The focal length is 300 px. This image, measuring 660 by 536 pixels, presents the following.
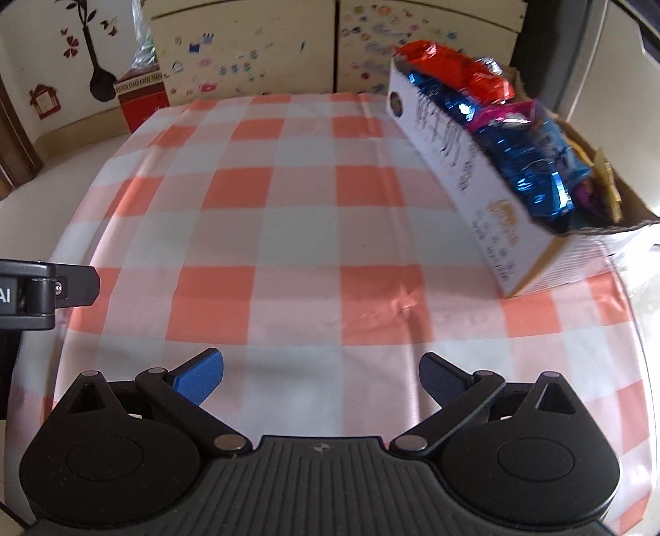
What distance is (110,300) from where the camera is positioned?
0.620 feet

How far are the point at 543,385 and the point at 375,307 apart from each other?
122mm

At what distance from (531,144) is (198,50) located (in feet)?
1.41

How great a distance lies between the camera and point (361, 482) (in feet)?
0.15

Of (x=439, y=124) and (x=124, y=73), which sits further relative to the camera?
(x=124, y=73)

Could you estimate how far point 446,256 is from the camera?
0.21m

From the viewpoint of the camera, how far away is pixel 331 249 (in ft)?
0.69

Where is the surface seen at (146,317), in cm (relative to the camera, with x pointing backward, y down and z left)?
(-18.3, 2.4, 11.7)

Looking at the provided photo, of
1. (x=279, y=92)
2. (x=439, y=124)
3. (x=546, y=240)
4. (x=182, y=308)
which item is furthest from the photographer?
(x=279, y=92)

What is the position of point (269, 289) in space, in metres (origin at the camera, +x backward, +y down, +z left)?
(-0.195, 0.004, 0.032)

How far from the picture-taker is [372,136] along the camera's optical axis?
0.975 feet

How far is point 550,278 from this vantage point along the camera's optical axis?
16.5 centimetres

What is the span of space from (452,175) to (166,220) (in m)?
0.24

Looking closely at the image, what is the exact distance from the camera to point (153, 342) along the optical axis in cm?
17.4

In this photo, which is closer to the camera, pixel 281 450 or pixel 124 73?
pixel 281 450

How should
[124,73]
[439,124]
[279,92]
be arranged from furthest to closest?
[124,73]
[279,92]
[439,124]

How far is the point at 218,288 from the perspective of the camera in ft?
0.64

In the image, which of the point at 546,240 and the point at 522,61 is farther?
the point at 522,61

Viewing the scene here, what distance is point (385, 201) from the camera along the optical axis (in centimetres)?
23.8

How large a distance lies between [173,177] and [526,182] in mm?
295

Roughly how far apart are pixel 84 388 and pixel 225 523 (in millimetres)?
64

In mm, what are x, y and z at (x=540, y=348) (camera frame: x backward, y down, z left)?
(-169, 46, -151)

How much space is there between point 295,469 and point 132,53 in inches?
44.11
